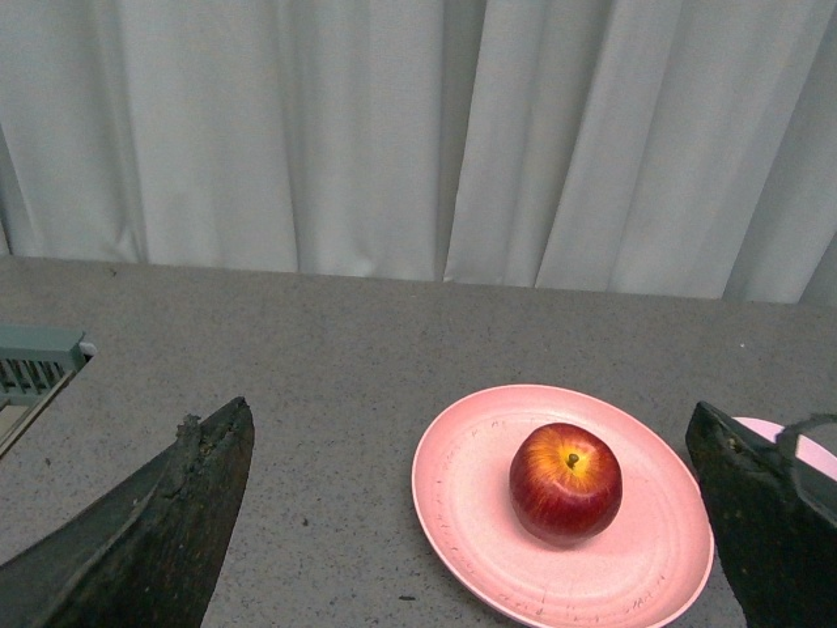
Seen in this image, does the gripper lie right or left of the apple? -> left
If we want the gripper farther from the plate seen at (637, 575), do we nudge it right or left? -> left
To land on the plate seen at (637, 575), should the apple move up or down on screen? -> down
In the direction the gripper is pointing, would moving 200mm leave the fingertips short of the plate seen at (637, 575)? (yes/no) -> No
